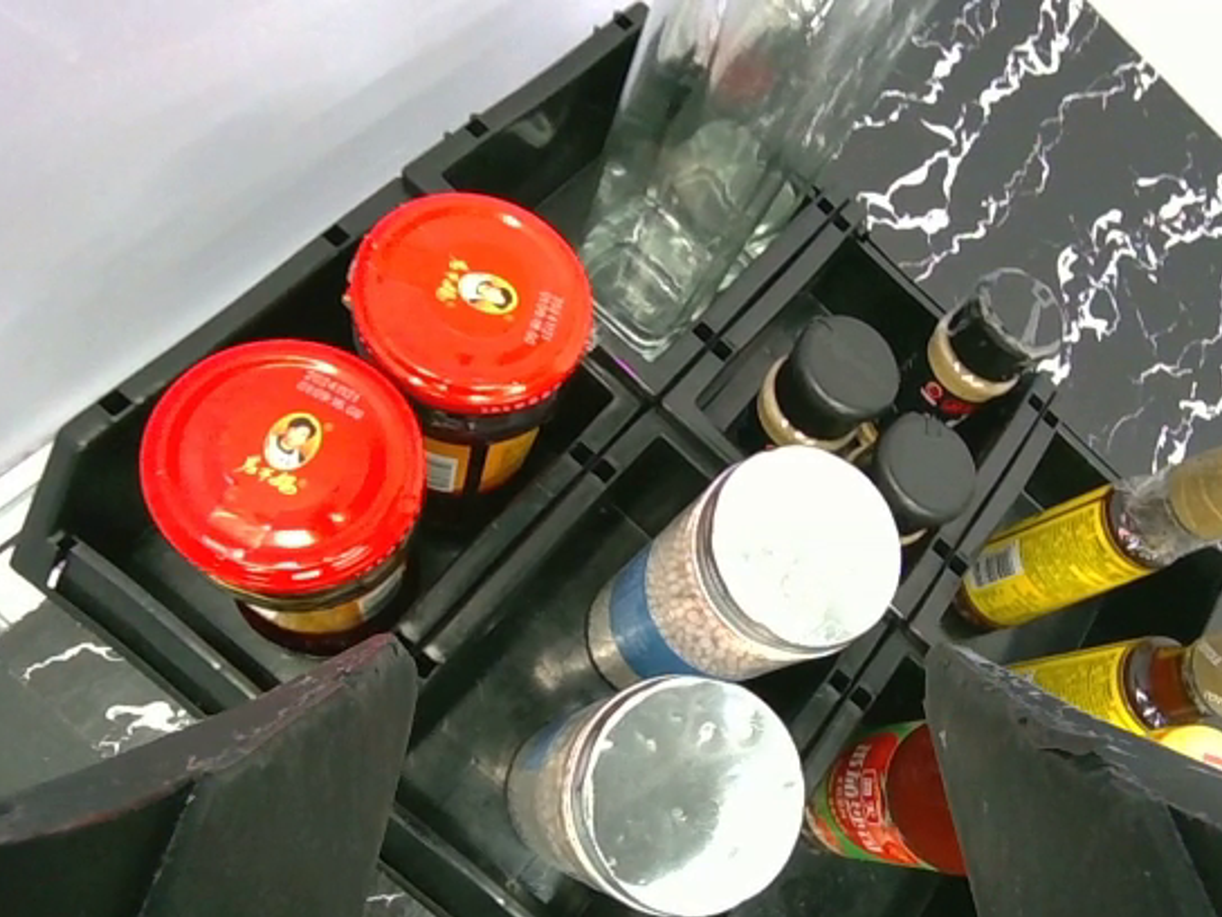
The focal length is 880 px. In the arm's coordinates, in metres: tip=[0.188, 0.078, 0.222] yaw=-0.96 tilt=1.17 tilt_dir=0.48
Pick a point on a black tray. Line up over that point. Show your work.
Black tray: at (531, 151)
Where the gripper would land: (578, 710)
Offset right in the image ~ -0.017 m
Offset up in the image ~ 0.233 m
Image right, in the arm's axes = (cos(yaw), sin(yaw)) = (cos(-0.96), sin(-0.96)) = (0.574, -0.819)
Image up, in the arm's axes = (-sin(yaw), cos(yaw)) = (0.819, 0.574)
Move = offset right * image right + offset up * image up = -0.017 * (0.574, -0.819) + 0.233 * (0.819, 0.574) = (0.181, 0.148) m
New position = tip + move = (0.188, 0.078) + (0.181, 0.148) = (0.369, 0.226) m
Length of the move = sqrt(0.181**2 + 0.148**2) = 0.234 m
Lined up before moving (within 0.02 m)? 0.234 >= 0.02, so no
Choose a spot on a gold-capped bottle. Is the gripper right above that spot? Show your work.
Gold-capped bottle: at (1119, 533)
Where the gripper would land: (578, 710)
Offset right in the image ~ 0.204 m
Offset up in the image ~ 0.075 m
Image right, in the arm's axes = (cos(yaw), sin(yaw)) = (cos(-0.96), sin(-0.96)) = (0.574, -0.819)
Image up, in the arm's axes = (-sin(yaw), cos(yaw)) = (0.819, 0.574)
Move = offset right * image right + offset up * image up = 0.204 * (0.574, -0.819) + 0.075 * (0.819, 0.574) = (0.179, -0.124) m
New position = tip + move = (0.188, 0.078) + (0.179, -0.124) = (0.367, -0.046) m
Length of the move = sqrt(0.179**2 + (-0.124)**2) = 0.218 m
Lined up (within 0.02 m)? 0.218 >= 0.02, so no
